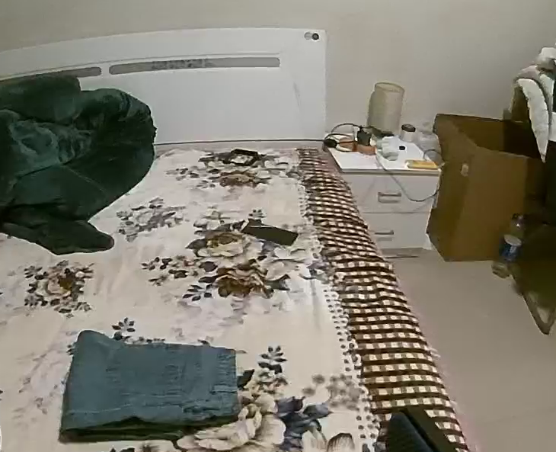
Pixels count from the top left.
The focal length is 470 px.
Please tell me the depth of pixel (x=353, y=439) as seen from the camera. Measure in m. No need to be exact.

0.7 m.

In this picture, how far from the camera is pixel (x=237, y=318), in m? No need to be exact.

1.0 m.

From pixel (x=285, y=5), how far is pixel (x=183, y=402), in m? No need to be exact.

1.6 m.

What distance separates pixel (x=285, y=5) from the camera, in m? No need to be exact.

1.8 m.

Which of these two is further from the camera: pixel (x=412, y=156), pixel (x=129, y=253)?

Pixel (x=412, y=156).

Now find how far pixel (x=353, y=439) is from pixel (x=412, y=156). Measure in m. No need to be exact.

1.5 m.

Is pixel (x=84, y=132) nearer than 0.64 m to the camera or not? (Y/N)

N.

How far is it from pixel (x=129, y=253) over to pixel (x=84, y=132), in m? No need to be exact.

0.6 m.

